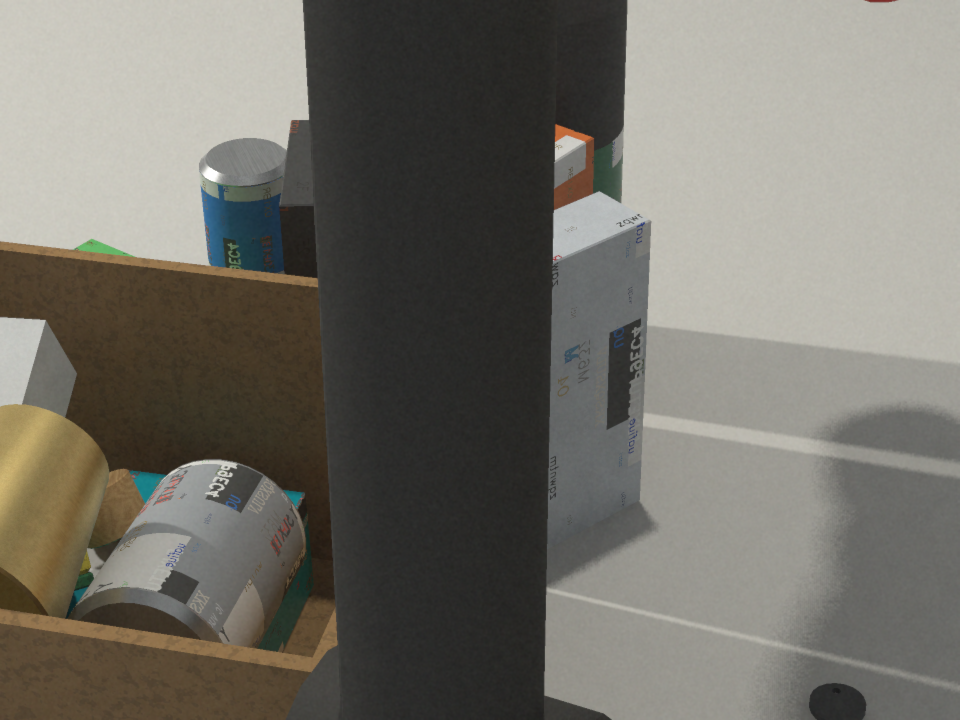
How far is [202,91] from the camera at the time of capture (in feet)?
4.903

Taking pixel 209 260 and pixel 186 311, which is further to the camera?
pixel 209 260

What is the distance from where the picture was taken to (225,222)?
1.122m

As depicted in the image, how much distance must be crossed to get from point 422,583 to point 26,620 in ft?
0.776

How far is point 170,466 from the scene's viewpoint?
1.026 m

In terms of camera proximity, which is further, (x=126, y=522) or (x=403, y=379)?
(x=126, y=522)

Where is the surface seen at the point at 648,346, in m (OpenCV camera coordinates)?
(0.101, -0.008, 1.203)

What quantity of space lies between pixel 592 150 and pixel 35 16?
0.732 meters

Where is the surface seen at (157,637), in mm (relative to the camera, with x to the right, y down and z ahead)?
(-119, 103, 740)

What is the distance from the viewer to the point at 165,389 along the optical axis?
0.998m

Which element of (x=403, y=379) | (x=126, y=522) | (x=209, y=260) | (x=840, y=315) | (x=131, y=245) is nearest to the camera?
(x=403, y=379)

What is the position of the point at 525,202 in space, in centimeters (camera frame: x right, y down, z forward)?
(1.2, -4.1, 51.8)

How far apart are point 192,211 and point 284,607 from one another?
0.444 m

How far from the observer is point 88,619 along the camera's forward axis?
80.6cm

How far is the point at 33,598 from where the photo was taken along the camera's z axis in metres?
0.765

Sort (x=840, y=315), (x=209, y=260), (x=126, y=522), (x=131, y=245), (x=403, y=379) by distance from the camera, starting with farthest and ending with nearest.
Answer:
(x=131, y=245), (x=840, y=315), (x=209, y=260), (x=126, y=522), (x=403, y=379)

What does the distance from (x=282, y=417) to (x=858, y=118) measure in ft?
2.038

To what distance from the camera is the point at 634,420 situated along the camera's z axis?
1.044m

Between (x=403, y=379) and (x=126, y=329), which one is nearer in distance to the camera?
(x=403, y=379)

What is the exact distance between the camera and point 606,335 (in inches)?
39.29

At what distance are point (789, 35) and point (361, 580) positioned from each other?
3.505 ft

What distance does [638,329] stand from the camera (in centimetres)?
101.2

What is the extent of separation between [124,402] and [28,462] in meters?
0.213
